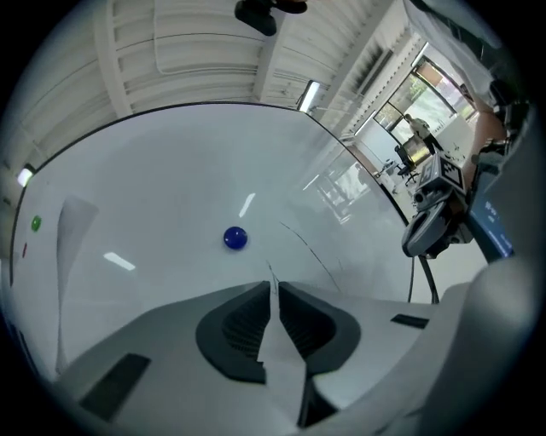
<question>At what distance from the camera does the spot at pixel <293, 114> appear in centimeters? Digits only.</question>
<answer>53.1</answer>
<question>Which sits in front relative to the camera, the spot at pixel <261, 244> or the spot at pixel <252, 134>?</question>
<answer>spot at pixel <261, 244></answer>
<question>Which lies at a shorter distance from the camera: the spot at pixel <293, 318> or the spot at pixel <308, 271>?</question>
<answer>spot at pixel <293, 318></answer>
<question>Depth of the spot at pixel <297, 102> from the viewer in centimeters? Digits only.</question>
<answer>154.8</answer>
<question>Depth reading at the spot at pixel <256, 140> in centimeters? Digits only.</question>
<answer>29.5</answer>
